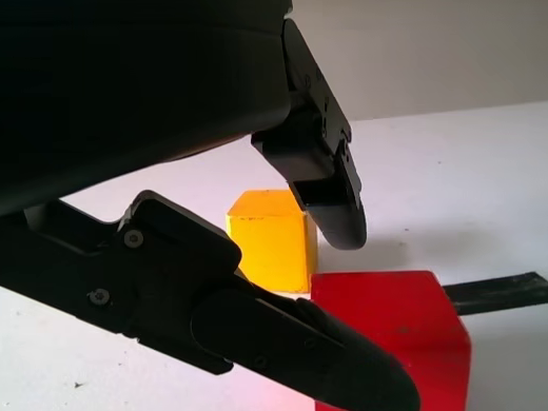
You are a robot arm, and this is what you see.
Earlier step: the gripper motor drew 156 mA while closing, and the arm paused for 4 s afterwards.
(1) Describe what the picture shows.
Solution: A black robot gripper is held over a white surface with a yellow-orange block and a red block on it, and a black strip lies to the right.
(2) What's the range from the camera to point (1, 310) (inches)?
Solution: Roughly 9.6 in from the viewpoint.
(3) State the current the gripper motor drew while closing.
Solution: The gripper motor drew 156 mA while closing.
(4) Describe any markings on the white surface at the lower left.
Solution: a few small dark specks
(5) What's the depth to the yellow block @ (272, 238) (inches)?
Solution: About 9.4 in.
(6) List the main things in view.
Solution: black gripper, two blocks, black strip, white surface
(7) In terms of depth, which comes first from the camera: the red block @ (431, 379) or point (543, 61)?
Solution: That's the red block @ (431, 379).
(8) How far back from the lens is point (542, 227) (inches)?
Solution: The camera is 11.9 in from point (542, 227).
